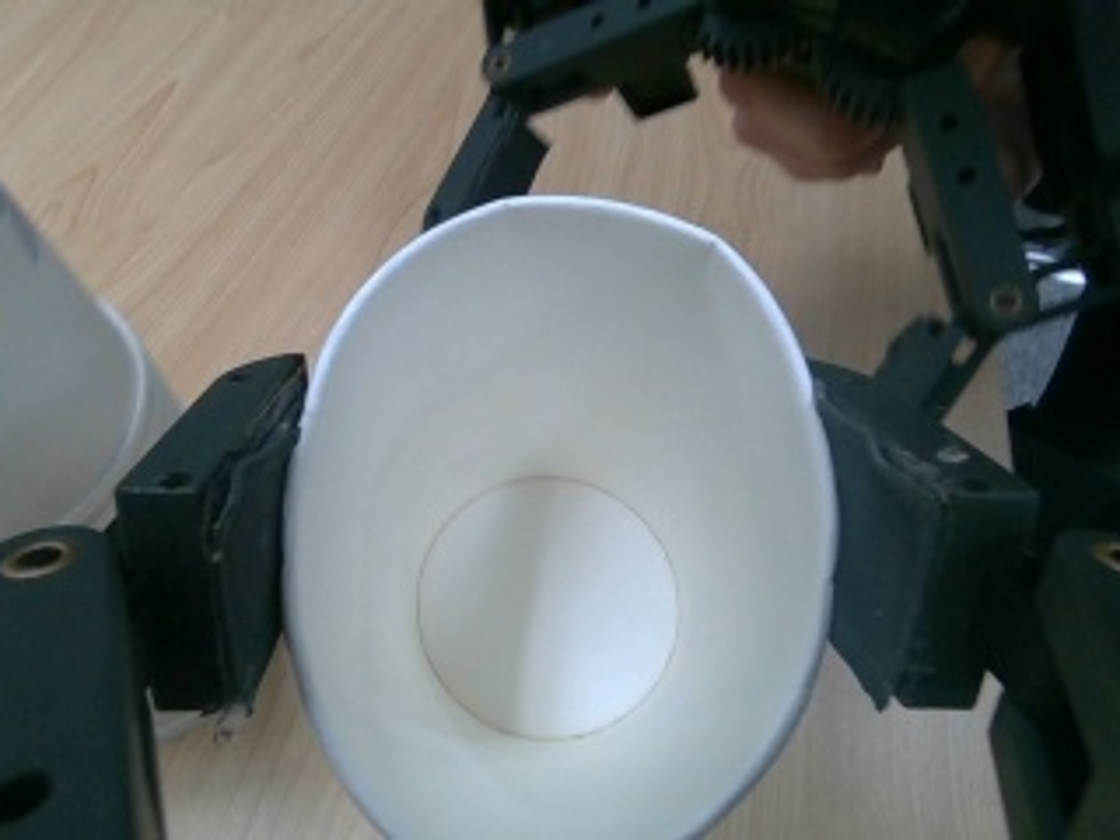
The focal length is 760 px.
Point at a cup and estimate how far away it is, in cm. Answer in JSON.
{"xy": [558, 561], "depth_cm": 13.6}
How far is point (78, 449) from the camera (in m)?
0.13
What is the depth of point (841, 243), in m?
0.31
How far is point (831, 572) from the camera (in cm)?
8.4
